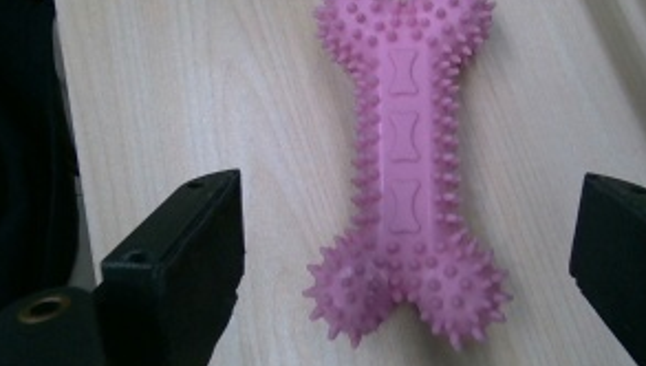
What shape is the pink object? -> A bone
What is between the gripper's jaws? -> A pink spiky toy
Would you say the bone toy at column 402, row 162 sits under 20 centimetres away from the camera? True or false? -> True
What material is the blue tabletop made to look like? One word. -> Wood, though it's pale beige, not blue
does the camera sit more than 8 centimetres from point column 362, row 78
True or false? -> True
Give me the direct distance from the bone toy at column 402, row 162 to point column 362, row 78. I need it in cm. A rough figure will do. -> About 3 centimetres.
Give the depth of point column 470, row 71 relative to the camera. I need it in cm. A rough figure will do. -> I'd say 17 centimetres.
